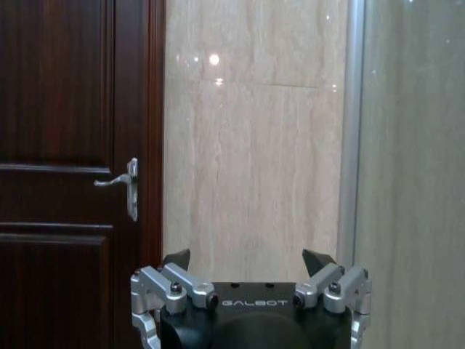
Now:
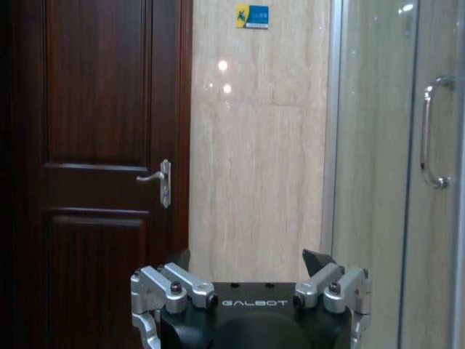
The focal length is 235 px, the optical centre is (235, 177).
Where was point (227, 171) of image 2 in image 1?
[213, 173]
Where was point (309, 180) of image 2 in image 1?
[321, 185]
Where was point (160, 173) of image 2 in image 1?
[127, 176]
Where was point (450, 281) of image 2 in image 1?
out of view
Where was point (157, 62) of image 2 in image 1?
[122, 30]
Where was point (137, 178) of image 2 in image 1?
[96, 183]
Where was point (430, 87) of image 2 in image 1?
out of view
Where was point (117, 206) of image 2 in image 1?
[71, 218]
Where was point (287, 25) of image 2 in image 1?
out of view
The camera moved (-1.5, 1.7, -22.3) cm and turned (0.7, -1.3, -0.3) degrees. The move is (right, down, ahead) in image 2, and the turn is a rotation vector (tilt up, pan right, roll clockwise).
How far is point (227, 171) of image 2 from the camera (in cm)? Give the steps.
Same point in image 1: (213, 173)
Lens distortion: small
Corrected for the turn = (213, 173) rotated by (-0.7, 1.3, 0.3) degrees = (218, 176)
Parallax in x = 218 - 227 = -9 px, too small to triangulate
Estimated depth: about 90.7 cm
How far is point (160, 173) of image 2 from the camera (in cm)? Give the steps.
Same point in image 1: (127, 176)
Lens distortion: small
Corrected for the turn = (127, 176) rotated by (-0.7, 1.3, 0.3) degrees = (133, 178)
Parallax in x = 133 - 160 = -27 px
Pixels from centre = 133 - 235 = -102 px
Depth = (focal length * move right - pixels from centre * move ahead) / parallax = (235 * (-1.5) - (-102) * (-22.3)) / (-27) = (-352.5 - 2274.6) / (-27) = -2627.1 / (-27) = 97.3 cm
